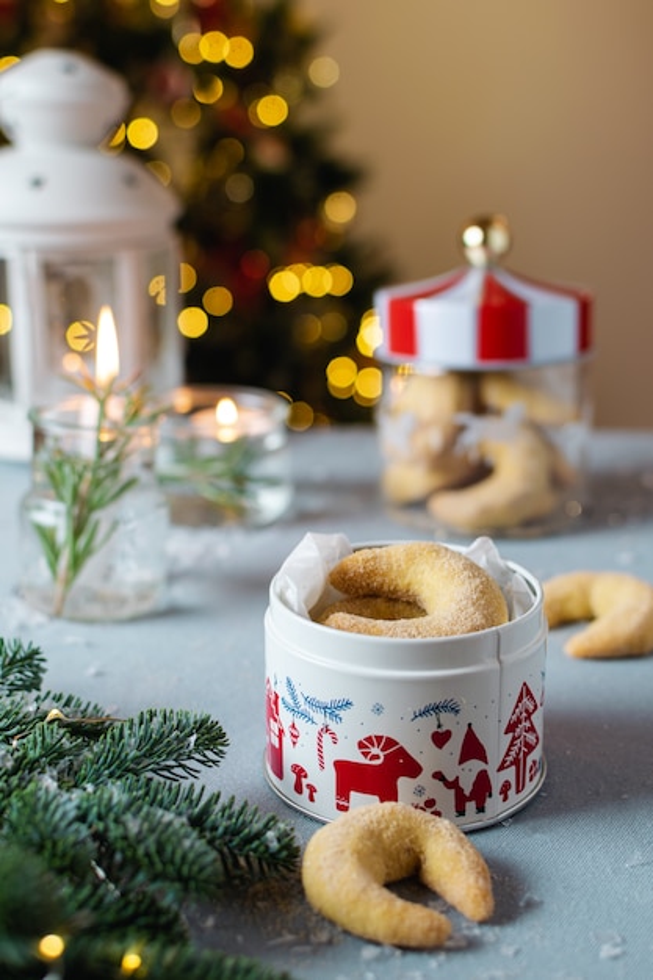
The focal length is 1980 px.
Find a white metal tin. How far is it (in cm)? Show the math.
Position in the image: (406, 716)
Endpoints: (268, 713), (541, 719)
Size in pixels = sqrt((541 - 268)**2 + (719 - 713)**2) = 273 px
Real size ~ 9.4 cm
Distance = focal length * real size / size in pixels = 1980 * 9.4 / 273 = 68.2 cm
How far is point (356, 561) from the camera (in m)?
0.722
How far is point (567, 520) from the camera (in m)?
0.989
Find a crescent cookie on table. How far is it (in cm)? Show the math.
Position in the image: (387, 860)
Endpoints: (303, 861), (490, 888)
Size in pixels = sqrt((490 - 303)**2 + (888 - 861)**2) = 189 px
Real size ~ 6.2 cm
Distance = focal length * real size / size in pixels = 1980 * 6.2 / 189 = 65.0 cm
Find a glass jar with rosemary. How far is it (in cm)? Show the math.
Position in the image: (94, 508)
Endpoints: (91, 620), (97, 385)
Size in pixels = sqrt((97 - 91)**2 + (620 - 385)**2) = 235 px
Real size ~ 10.4 cm
Distance = focal length * real size / size in pixels = 1980 * 10.4 / 235 = 87.6 cm
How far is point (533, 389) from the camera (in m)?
0.981
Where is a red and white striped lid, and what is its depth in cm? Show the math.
Position in the image: (483, 313)
Endpoints: (378, 313), (591, 313)
Size in pixels = 591 - 378 = 213 px
Real size ~ 10.5 cm
Distance = focal length * real size / size in pixels = 1980 * 10.5 / 213 = 97.6 cm
